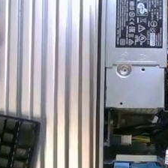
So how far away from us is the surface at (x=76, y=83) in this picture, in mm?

The camera is 495 millimeters from the surface at (x=76, y=83).

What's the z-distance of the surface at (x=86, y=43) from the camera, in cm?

It's 50 centimeters away.

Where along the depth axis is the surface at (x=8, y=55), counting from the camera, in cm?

It's about 52 centimeters away.

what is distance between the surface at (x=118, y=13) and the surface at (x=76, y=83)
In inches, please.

8 inches or so.

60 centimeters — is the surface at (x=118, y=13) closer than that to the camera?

yes

